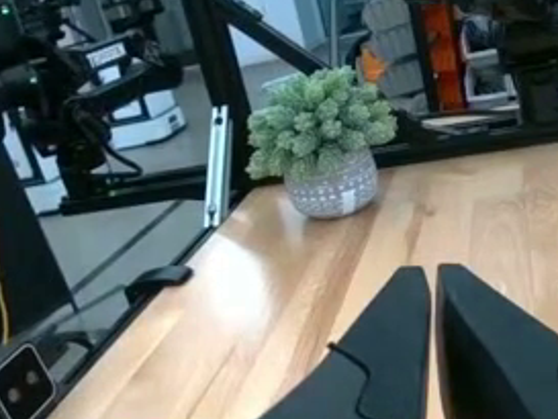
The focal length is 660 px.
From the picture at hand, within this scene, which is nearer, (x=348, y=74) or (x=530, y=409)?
(x=530, y=409)

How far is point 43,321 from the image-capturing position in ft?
9.388

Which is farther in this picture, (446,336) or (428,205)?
(428,205)

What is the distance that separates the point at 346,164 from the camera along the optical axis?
2.050 feet

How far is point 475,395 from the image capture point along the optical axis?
77 mm

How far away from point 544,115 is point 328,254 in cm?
30.7

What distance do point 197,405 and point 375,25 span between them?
8.743 ft

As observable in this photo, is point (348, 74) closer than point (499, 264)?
No

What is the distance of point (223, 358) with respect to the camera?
47.5 cm

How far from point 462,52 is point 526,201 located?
194.9 cm

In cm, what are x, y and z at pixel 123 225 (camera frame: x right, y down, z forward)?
(-81.8, 8.4, 370.4)

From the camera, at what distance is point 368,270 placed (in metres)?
0.539

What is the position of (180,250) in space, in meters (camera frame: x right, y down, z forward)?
(-0.098, 0.041, 0.703)

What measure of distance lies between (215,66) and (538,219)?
41.9cm

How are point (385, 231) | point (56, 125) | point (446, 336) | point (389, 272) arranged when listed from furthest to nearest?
point (56, 125)
point (385, 231)
point (389, 272)
point (446, 336)

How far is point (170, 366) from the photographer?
1.601 feet

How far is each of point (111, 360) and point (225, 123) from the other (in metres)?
0.353

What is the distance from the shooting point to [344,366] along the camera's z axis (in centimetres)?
7.0

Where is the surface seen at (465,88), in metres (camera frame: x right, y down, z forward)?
(0.724, -0.468, 2.490)

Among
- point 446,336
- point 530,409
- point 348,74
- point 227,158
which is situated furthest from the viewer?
point 227,158

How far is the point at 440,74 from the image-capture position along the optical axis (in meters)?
2.758

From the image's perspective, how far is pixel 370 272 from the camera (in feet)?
1.753
